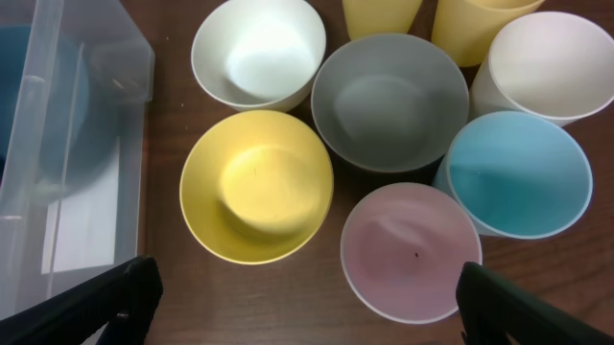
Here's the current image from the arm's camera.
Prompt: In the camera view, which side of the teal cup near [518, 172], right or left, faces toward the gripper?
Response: left

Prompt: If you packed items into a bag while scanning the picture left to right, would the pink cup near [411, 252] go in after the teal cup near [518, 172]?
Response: no

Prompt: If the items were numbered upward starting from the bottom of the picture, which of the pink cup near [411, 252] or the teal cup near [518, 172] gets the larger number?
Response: the teal cup

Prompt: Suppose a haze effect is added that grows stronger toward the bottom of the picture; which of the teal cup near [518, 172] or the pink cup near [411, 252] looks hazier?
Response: the pink cup

